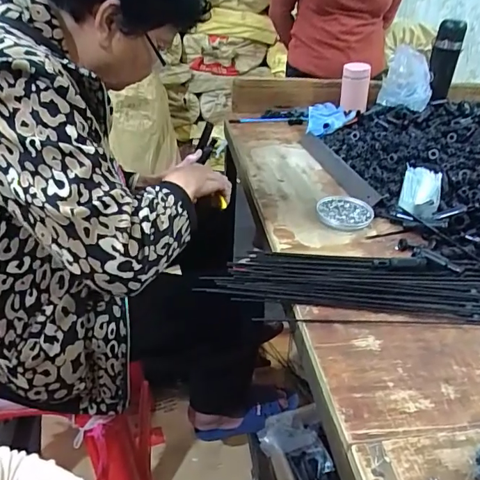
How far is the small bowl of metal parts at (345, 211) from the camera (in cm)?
74.5
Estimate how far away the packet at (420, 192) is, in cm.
76.8
